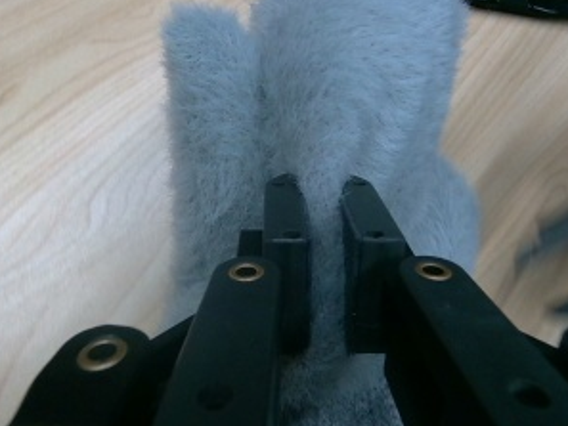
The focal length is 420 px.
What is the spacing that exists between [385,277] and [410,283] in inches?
0.48

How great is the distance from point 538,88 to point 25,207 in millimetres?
302

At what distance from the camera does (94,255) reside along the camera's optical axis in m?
0.18

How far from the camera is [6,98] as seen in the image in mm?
199

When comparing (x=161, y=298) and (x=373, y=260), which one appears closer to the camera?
(x=373, y=260)

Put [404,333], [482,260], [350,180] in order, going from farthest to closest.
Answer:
[482,260] > [350,180] > [404,333]

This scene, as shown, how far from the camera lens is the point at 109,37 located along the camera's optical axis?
222 millimetres

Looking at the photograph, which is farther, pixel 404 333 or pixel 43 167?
pixel 43 167

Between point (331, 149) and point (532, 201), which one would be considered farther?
point (532, 201)

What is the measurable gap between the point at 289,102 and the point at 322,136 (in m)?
0.02

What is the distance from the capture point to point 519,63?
27.3 cm

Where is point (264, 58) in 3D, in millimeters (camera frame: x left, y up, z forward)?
(7, 60, 160)

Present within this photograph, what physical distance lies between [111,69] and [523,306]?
24.3cm

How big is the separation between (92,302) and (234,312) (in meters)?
0.13

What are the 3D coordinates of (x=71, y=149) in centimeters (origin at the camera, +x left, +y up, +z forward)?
(10.0, 3.0, 19.5)

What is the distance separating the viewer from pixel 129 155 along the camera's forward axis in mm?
199

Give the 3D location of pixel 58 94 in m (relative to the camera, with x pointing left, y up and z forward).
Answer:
(0.111, 0.058, 0.205)

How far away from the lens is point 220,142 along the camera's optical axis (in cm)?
14.2

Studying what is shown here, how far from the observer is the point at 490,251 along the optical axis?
0.22m

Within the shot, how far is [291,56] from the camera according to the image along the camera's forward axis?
0.15 metres

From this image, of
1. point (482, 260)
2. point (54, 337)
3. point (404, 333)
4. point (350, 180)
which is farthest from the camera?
point (482, 260)

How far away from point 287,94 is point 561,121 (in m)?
0.21

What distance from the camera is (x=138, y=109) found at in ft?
0.69
